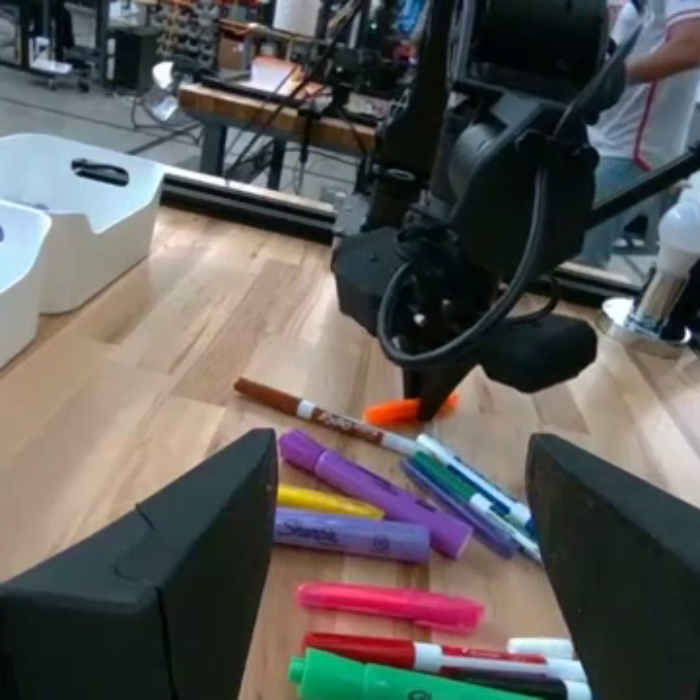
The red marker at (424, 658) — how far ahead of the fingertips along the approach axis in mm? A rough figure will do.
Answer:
108 millimeters
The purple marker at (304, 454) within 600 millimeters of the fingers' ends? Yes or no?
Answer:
yes
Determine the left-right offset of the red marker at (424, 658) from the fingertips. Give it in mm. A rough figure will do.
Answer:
18 millimeters to the right
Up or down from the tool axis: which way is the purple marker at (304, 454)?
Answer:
down
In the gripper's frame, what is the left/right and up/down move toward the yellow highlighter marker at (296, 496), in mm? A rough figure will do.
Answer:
44 millimeters to the left and 130 millimeters down
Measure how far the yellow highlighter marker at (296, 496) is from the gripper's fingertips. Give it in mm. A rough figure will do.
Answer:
236 millimeters
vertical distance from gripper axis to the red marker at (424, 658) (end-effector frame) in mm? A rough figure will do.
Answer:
154 millimeters down
